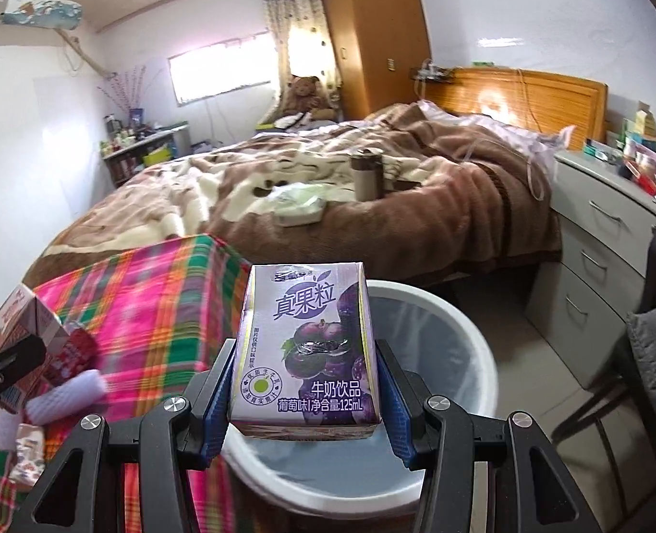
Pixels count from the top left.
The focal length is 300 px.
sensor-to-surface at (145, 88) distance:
193.3 centimetres
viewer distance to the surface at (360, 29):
147.6 centimetres
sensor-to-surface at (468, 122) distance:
103.3 centimetres
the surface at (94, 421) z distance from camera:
5.4 centimetres
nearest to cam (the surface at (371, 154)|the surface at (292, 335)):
The surface at (292, 335)
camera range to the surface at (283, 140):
143.7 centimetres
